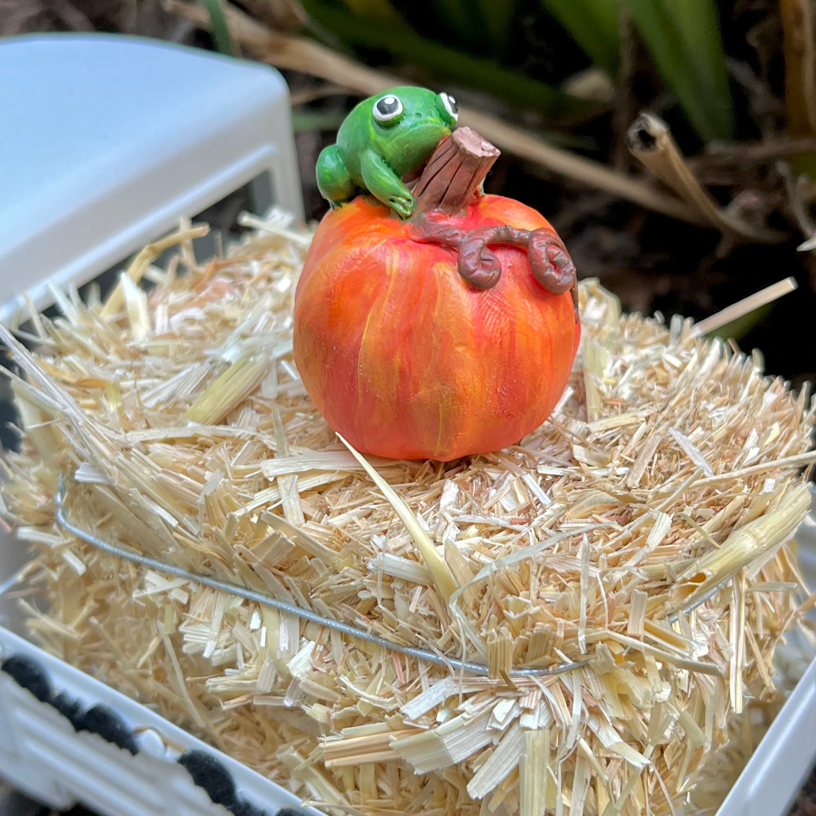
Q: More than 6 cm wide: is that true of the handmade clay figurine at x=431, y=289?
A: nope
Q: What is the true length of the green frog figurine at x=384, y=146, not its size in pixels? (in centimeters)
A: 2.0 cm, roughly.
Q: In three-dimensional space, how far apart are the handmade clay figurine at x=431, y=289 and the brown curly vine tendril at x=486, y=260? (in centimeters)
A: Roughly 0.8 cm.
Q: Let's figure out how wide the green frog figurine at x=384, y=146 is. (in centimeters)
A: About 1.4 cm across.
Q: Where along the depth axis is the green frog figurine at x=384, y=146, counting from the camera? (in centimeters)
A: I'd estimate 16.9 cm.
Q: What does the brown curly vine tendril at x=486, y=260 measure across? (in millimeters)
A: About 8 mm.
